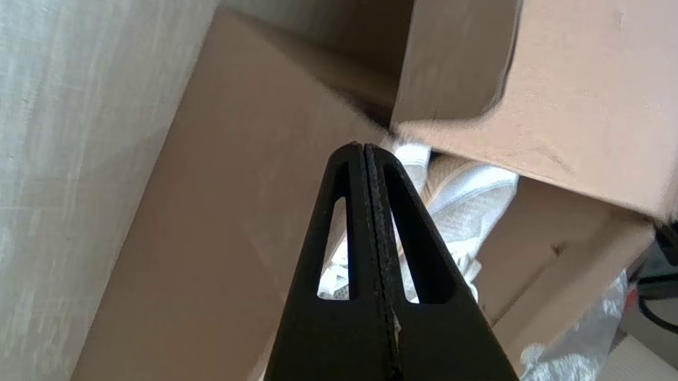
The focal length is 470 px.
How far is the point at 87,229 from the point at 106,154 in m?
0.048

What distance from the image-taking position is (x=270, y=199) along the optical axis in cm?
18.4

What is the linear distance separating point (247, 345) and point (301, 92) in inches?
3.94

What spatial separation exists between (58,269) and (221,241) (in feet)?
0.396

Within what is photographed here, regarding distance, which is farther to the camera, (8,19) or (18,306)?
(18,306)

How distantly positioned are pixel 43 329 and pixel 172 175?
13.5 centimetres

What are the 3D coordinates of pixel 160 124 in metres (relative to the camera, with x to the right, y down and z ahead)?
(-0.095, -0.035, 0.244)

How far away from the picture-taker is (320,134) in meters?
0.170

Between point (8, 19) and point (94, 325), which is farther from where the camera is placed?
point (94, 325)

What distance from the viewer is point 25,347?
0.276 metres

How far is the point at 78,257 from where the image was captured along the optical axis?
259mm

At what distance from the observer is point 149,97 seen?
23.3cm

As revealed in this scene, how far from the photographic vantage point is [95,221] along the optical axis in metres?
0.252

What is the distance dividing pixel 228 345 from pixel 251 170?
0.072 m

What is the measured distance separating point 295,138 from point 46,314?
20.4 centimetres

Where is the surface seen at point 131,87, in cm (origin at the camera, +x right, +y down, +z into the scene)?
(-10.2, -5.1, 22.5)

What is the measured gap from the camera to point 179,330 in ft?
0.710

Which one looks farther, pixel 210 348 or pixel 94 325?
pixel 94 325

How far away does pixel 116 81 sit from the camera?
219 mm

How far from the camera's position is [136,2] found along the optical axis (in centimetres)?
20.7

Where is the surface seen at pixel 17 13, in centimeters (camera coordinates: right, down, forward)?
(-13.2, -7.3, 18.4)
